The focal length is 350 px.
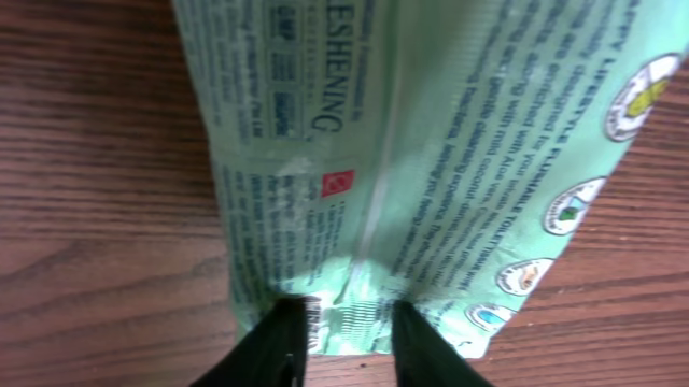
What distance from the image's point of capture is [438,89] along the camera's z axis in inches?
2.46

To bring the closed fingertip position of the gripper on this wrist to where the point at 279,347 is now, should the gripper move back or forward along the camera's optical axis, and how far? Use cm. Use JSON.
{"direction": "back", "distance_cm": 2.7}

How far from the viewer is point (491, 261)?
8.4 cm

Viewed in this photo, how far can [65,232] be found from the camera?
89 millimetres

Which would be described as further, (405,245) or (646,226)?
(646,226)

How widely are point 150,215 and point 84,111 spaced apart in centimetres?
2.8

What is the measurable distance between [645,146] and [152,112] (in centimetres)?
11.9

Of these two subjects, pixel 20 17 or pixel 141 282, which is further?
pixel 141 282

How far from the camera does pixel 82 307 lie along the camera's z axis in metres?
0.10

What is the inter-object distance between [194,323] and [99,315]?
28 mm

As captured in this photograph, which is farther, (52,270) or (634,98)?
(52,270)

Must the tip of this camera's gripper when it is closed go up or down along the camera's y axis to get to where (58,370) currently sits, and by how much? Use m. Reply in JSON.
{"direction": "down", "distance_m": 0.028}

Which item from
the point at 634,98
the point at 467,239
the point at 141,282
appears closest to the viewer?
the point at 634,98

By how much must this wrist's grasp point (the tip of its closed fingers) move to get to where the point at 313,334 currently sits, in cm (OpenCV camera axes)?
(-0.8, 0.8, 0.7)

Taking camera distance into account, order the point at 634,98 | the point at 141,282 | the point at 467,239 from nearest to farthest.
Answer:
1. the point at 634,98
2. the point at 467,239
3. the point at 141,282

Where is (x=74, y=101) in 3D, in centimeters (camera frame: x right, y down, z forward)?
(-5.6, -1.9, 7.1)

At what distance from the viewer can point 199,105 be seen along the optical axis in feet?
0.24

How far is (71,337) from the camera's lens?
11.2cm

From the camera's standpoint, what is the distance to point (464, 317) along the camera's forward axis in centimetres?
9.6

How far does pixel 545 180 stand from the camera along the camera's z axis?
0.07 meters

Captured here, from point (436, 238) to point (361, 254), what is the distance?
0.061 ft

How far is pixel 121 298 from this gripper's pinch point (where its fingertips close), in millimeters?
67

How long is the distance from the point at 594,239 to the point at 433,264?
0.191ft

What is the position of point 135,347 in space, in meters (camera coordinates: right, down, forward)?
(-0.072, 0.052, 0.118)

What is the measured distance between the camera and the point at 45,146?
0.08 meters

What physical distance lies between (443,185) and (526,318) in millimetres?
85

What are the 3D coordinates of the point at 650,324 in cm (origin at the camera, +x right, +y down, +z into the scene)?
(11.9, 5.1, 13.5)
